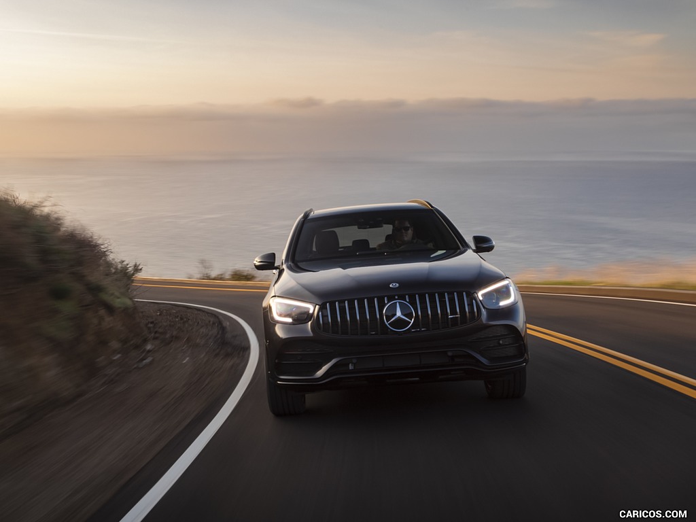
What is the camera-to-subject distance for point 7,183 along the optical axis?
10594 mm

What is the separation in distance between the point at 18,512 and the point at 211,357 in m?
6.18

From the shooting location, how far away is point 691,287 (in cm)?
1633

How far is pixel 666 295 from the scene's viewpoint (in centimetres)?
1510

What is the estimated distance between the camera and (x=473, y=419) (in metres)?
5.60

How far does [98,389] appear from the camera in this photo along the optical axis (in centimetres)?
804

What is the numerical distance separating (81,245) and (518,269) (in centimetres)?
3555

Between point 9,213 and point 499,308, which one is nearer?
point 499,308

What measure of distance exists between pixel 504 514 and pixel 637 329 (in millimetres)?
7547

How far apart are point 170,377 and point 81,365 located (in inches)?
39.5

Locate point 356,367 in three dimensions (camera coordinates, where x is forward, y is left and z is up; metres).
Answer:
(5.38, -0.06, -0.77)

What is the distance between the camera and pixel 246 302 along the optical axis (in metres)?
21.6

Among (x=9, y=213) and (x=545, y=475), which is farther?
(x=9, y=213)

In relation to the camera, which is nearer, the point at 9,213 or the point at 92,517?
the point at 92,517

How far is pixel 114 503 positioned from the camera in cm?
419

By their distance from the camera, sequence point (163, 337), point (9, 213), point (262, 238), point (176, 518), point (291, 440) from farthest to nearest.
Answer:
point (262, 238)
point (163, 337)
point (9, 213)
point (291, 440)
point (176, 518)

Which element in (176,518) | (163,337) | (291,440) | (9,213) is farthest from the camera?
(163,337)

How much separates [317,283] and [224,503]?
7.01ft

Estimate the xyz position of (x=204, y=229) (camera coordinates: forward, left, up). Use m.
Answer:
(73.75, 14.25, 3.15)

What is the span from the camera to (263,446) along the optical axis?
5.23 meters

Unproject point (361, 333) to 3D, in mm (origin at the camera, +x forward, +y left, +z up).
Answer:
(5383, -101, -526)

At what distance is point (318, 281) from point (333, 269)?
1.34 ft

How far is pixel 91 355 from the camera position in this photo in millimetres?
8992
